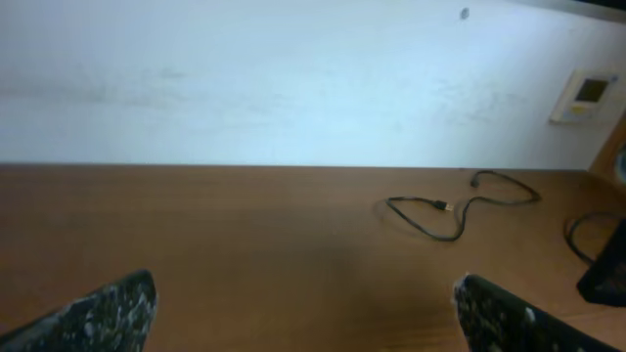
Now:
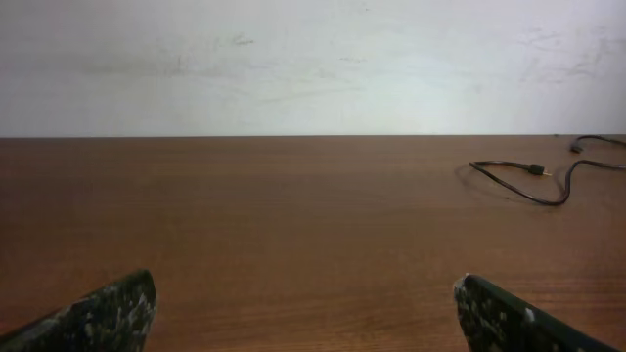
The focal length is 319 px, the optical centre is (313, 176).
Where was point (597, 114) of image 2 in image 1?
[492, 152]
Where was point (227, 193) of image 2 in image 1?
[152, 232]
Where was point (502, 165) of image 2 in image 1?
[413, 200]
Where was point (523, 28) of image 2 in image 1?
[434, 79]
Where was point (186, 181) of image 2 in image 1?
[108, 219]
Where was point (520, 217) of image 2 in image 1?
[422, 252]
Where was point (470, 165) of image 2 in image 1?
[385, 202]
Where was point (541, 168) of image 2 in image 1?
[444, 204]
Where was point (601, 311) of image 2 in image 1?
hidden
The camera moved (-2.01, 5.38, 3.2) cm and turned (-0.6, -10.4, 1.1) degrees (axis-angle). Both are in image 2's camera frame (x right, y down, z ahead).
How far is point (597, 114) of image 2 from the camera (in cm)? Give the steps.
In image 1: (492, 152)
Lens distortion: small
Corrected for the turn = (492, 152) rotated by (0.6, 10.4, -1.1) degrees = (577, 141)
Parallax in y = 141 - 114 = 27 px
Pixels from centre = 141 - 176 = -35 px
Depth = (focal length × move down - pixels from centre × move ahead) / parallax = (319 × 5.38 - (-35) × 3.2) / 27 = (1716.22 - (-112)) / 27 = 1828.22 / 27 = 67.7 cm
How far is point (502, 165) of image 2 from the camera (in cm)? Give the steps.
In image 1: (413, 200)
Lens distortion: small
Corrected for the turn = (413, 200) rotated by (0.6, 10.4, -1.1) degrees = (482, 196)
Parallax in y = 196 - 165 = 31 px
Pixels from centre = 196 - 176 = 20 px
Depth = (focal length × move down - pixels from centre × move ahead) / parallax = (319 × 5.38 - 20 × 3.2) / 31 = (1716.22 - 64) / 31 = 1652.22 / 31 = 53.3 cm
